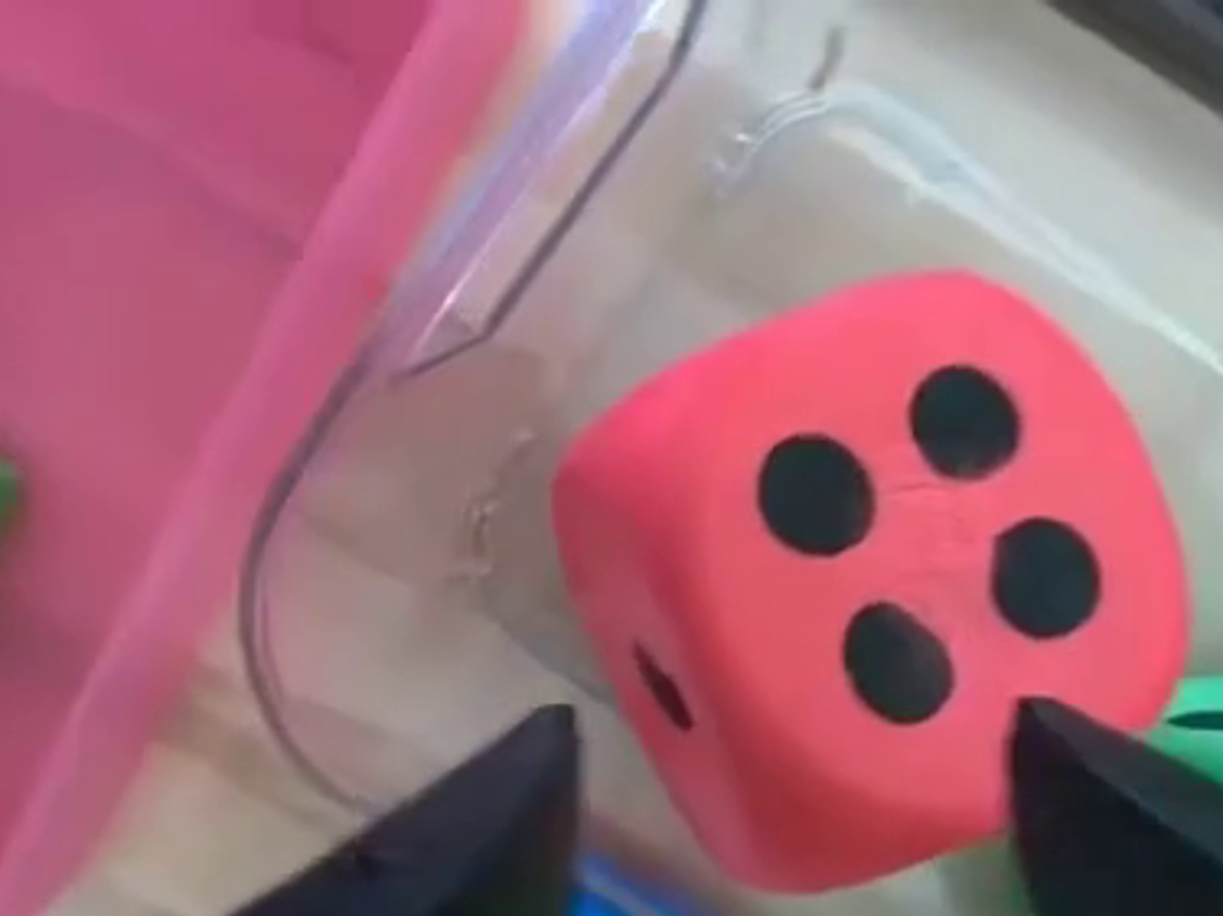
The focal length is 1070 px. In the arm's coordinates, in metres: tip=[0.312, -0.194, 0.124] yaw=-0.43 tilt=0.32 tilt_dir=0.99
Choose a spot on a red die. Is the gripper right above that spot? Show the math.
Red die: pixel (934, 552)
Going straight down, the gripper lands at: (789, 720)
Offset right in the image ≈ 0.020 m
Offset up in the image ≈ 0.021 m
Image right, in the arm's axes = (cos(yaw), sin(yaw)) = (cos(-0.43), sin(-0.43)) = (0.909, -0.417)
Image up, in the arm's axes = (-sin(yaw), cos(yaw)) = (0.417, 0.909)
Move = offset right · image right + offset up · image up = 0.020 · (0.909, -0.417) + 0.021 · (0.417, 0.909) = (0.027, 0.011) m
Goal = tip + move = (0.312, -0.194) + (0.027, 0.011) = (0.339, -0.183) m
Distance to move = √(0.027² + 0.011²) = 0.029 m
Lined up (within 0.02 m)? 0.029 ≥ 0.02, so no
